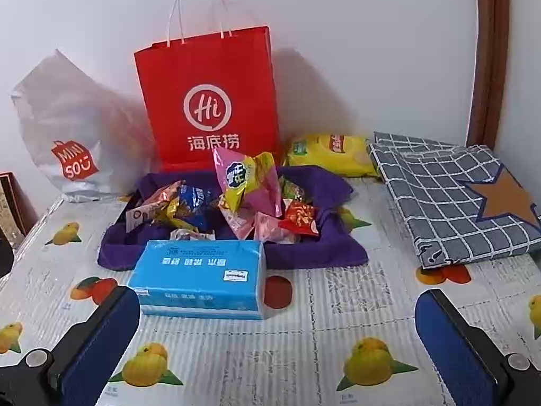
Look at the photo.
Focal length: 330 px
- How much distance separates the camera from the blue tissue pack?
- 0.345 meters
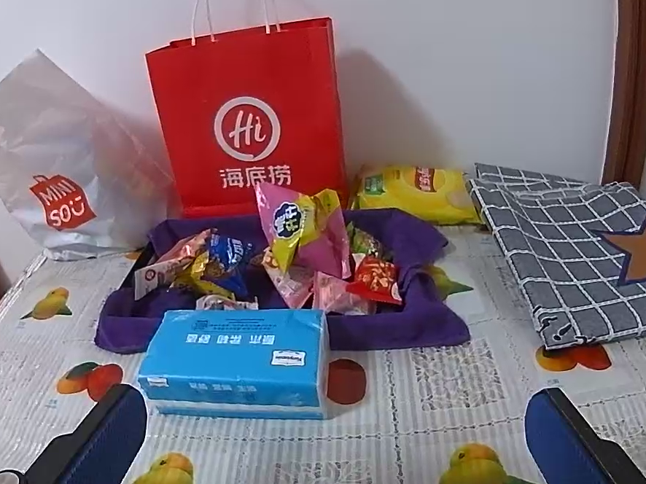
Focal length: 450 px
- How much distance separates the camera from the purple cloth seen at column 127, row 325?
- 0.430 meters
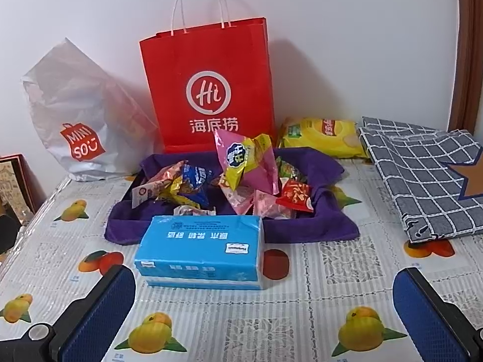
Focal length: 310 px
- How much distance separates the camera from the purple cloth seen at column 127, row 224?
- 0.432 meters
